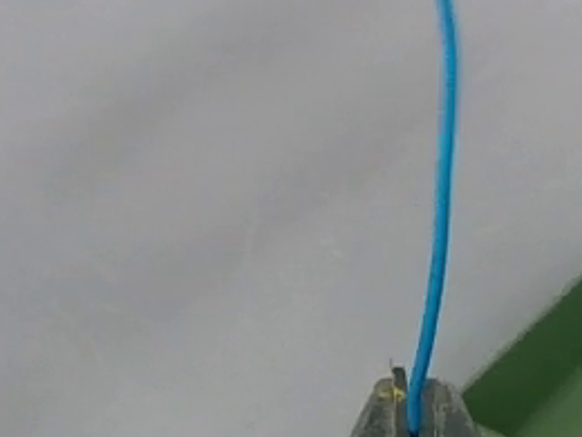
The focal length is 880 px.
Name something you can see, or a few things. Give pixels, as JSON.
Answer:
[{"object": "blue cable", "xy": [448, 122]}]

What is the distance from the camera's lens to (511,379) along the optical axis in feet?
1.899

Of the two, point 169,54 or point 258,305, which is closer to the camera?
point 169,54

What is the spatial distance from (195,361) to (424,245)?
0.590ft

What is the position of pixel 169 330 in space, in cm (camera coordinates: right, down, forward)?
(-8.1, 7.7, 60.9)

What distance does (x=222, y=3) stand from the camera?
566 mm

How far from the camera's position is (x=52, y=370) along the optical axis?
602 mm

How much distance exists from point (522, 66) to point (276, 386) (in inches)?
11.32

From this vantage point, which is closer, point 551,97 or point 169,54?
point 169,54

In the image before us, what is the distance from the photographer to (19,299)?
587mm

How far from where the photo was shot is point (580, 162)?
0.633 meters

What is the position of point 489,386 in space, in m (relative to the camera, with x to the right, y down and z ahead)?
(0.133, 0.113, 0.572)

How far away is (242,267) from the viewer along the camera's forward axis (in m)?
0.608

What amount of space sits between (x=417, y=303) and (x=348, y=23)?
20.4 cm

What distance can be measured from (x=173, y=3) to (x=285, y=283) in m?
0.196

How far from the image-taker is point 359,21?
58.2 cm

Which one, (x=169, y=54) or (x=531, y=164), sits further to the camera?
(x=531, y=164)

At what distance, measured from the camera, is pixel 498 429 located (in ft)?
1.895
